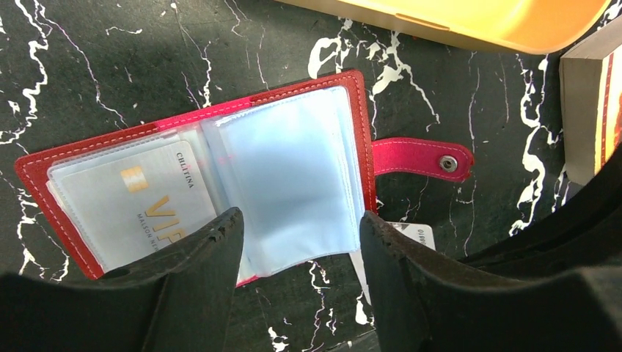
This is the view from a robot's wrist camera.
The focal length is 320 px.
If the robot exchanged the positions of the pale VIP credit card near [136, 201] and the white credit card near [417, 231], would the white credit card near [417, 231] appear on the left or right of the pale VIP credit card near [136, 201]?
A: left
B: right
A
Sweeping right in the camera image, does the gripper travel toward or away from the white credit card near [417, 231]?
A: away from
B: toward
B
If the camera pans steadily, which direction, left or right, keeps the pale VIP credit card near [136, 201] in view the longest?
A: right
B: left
B
